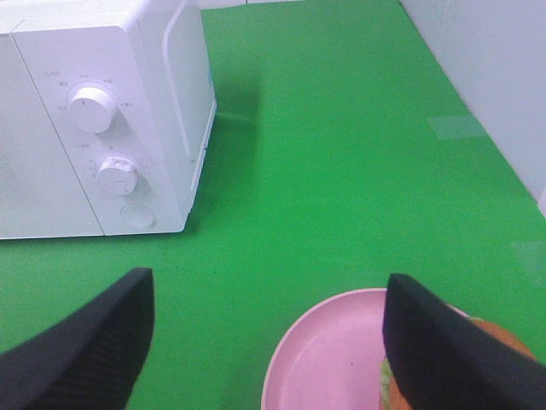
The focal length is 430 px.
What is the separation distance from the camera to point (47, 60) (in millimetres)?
351

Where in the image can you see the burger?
[502, 336]

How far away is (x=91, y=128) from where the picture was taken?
37.6cm

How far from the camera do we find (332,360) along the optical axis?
0.37 m

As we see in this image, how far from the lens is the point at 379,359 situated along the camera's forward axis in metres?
0.37

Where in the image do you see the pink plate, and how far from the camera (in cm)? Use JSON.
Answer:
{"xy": [328, 360], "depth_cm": 36.8}

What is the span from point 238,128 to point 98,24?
33.8 cm

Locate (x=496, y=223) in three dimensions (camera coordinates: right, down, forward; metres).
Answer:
(0.252, 0.039, 0.484)

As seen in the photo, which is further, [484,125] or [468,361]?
[484,125]

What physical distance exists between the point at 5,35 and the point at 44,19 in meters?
0.04

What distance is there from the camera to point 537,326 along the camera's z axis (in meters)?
0.39

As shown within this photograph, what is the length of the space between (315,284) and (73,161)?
270 mm

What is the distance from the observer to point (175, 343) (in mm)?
403

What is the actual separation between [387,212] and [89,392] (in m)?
0.47

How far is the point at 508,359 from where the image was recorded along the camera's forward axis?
0.265ft

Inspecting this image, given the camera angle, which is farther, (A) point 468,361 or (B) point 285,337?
(B) point 285,337

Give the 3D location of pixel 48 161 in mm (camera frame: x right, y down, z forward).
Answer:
(-220, -27, 421)

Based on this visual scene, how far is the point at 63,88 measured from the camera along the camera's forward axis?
0.37 metres

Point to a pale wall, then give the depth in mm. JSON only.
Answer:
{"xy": [487, 76], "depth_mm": 607}
